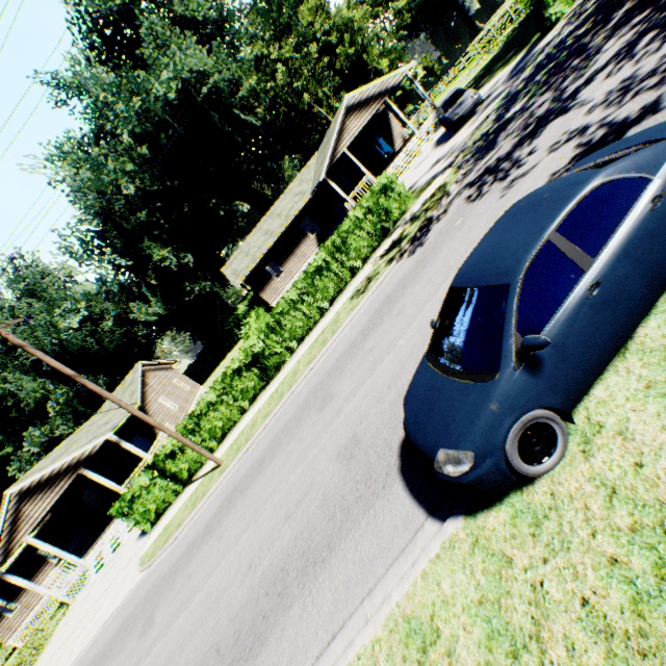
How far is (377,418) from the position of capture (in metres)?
6.88

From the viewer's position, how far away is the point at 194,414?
15.6 metres

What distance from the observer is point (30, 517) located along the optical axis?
18.9 m

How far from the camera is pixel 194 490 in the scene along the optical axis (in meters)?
14.3

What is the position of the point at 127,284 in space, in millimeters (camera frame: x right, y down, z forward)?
(-37166, -8751, 60219)

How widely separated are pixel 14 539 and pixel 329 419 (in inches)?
899

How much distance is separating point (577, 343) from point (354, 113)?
26.9m

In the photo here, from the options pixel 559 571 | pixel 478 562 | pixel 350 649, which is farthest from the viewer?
pixel 350 649

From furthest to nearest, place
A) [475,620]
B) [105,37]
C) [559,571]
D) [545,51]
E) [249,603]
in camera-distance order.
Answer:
[105,37]
[545,51]
[249,603]
[475,620]
[559,571]

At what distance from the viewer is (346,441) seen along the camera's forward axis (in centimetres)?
727

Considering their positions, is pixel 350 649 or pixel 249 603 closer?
pixel 350 649

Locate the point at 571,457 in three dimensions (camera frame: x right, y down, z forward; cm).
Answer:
(245, 128, 342)

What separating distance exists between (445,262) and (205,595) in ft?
33.5

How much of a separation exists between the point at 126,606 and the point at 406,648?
1328cm

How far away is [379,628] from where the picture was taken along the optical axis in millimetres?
3873

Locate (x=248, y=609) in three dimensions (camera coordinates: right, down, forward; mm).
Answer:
(-1585, 5163, 6223)

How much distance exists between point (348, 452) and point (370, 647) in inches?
131

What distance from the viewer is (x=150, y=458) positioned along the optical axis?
19.9m

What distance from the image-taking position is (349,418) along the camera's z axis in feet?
25.6

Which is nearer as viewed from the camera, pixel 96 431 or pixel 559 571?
pixel 559 571

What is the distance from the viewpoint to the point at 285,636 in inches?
200

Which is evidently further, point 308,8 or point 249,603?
point 308,8

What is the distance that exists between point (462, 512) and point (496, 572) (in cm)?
73
